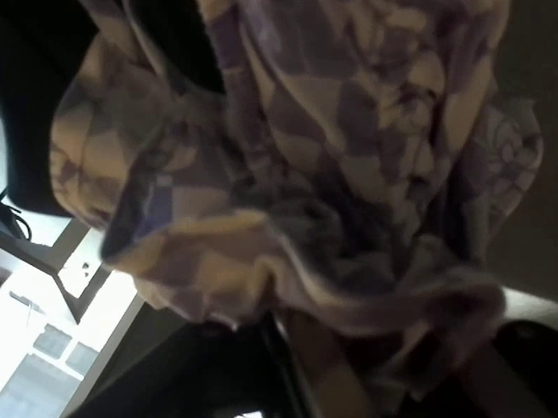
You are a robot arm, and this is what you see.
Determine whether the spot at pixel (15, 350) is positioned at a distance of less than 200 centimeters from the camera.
no
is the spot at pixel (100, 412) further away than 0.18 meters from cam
no
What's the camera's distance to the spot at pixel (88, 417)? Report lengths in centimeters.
about 8.7 centimeters
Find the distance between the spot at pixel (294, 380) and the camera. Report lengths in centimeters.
about 9.5 centimeters
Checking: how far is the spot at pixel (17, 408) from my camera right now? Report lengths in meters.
about 4.312 meters
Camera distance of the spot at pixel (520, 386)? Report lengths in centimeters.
about 9.8 centimeters
